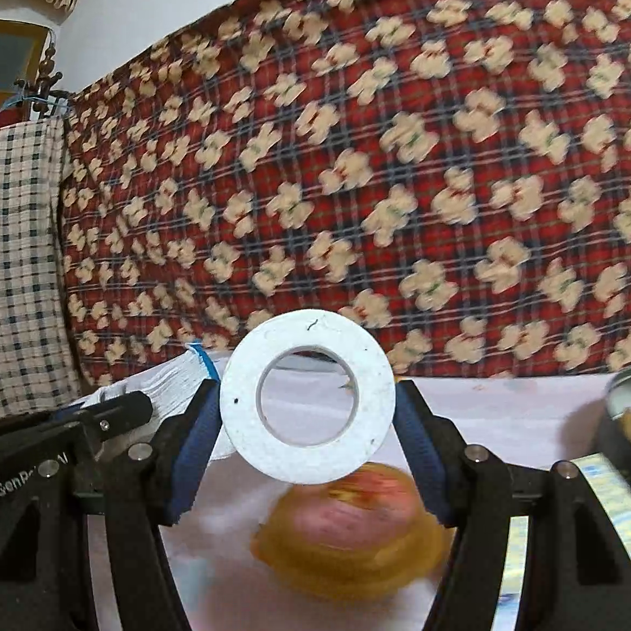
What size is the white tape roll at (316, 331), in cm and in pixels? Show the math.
Actual size ≈ 6.1 cm
Edge pixels: (220, 396), (394, 396)
Size in pixels = 394 - 220 = 174 px
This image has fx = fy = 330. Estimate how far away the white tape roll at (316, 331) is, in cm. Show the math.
Depth = focal length * actual size / size in pixels = 330 * 6.1 / 174 = 11.6 cm
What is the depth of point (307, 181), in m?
0.480
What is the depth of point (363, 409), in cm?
11.0
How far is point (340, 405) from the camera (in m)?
0.436
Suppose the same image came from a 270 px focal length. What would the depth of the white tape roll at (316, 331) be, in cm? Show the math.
Depth = focal length * actual size / size in pixels = 270 * 6.1 / 174 = 9.5 cm
